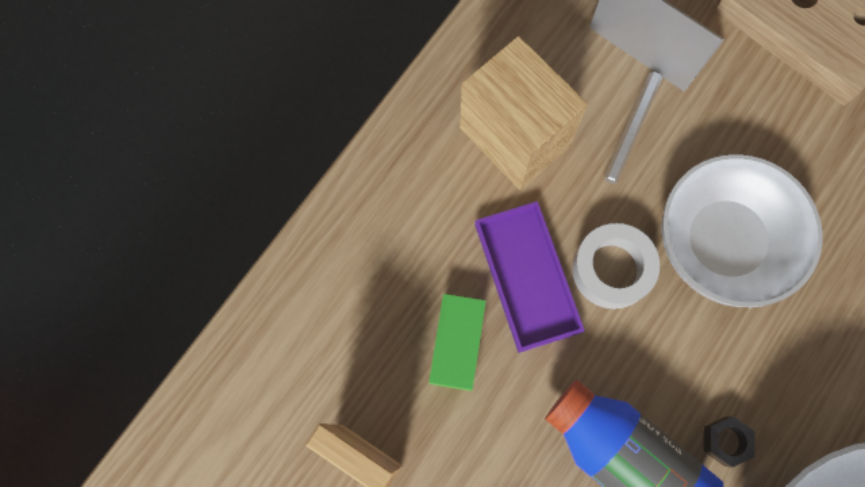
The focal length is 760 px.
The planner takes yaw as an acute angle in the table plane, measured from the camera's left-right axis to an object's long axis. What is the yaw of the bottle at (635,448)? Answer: 40 deg
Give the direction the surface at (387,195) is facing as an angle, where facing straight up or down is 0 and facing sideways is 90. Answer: 0 deg
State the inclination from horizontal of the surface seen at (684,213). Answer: 29 deg
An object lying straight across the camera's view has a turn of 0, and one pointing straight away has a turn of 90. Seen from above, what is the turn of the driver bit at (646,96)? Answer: 65 deg
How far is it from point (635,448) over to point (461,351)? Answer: 114 mm
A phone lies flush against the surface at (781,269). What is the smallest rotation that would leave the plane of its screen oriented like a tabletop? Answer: 35 deg
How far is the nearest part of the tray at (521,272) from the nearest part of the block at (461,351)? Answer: 11 mm
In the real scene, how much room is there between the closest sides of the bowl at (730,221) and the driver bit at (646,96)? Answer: 35 mm
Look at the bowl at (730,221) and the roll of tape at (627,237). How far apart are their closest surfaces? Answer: 5 mm
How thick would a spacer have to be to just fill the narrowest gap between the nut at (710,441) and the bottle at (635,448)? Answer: 12 mm
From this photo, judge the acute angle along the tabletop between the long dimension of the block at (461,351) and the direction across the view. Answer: 81 deg
